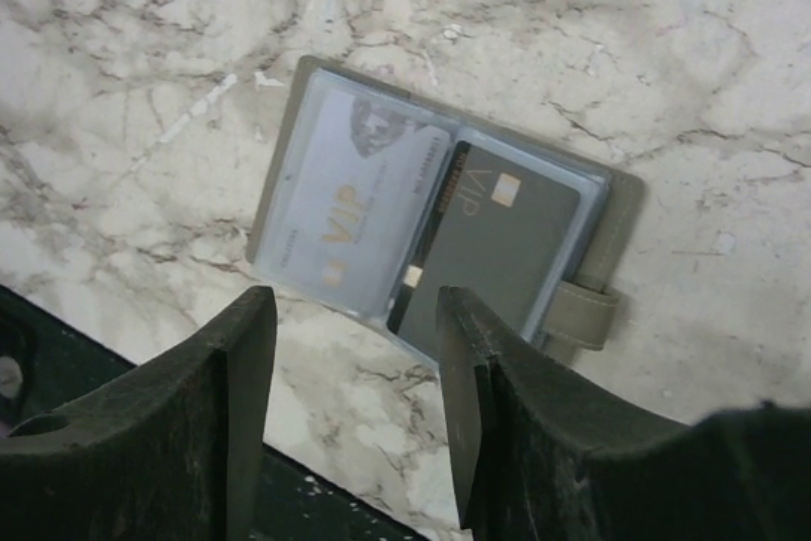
If you trim the photo inward from its right edge, which gets cut off first, the pale credit card at pixel <332, 251> or the black VIP credit card at pixel <499, 223>?
A) the black VIP credit card
B) the pale credit card
A)
Viewed from the camera, which direction does the black VIP credit card at pixel <499, 223> move if it trades places with the pale credit card at pixel <332, 251>: left or right?
A) right
B) left
B)
